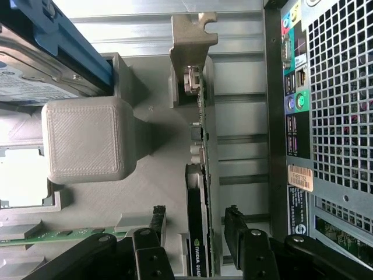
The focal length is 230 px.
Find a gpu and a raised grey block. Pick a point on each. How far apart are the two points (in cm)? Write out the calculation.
Gpu: pixel (201, 140), depth ~ 14.5 cm
Raised grey block: pixel (88, 140), depth ~ 7.6 cm
Difference in the image plane ~ 4.2 cm
Depth difference = 14.5 - 7.6 = 6.9 cm
Distance = sqrt(difference in the image plane**2 + depth difference**2) = sqrt(4.2**2 + 6.9**2) = 8.1 cm
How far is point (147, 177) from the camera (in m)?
0.217
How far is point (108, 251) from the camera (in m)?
0.089
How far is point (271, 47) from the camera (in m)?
0.205
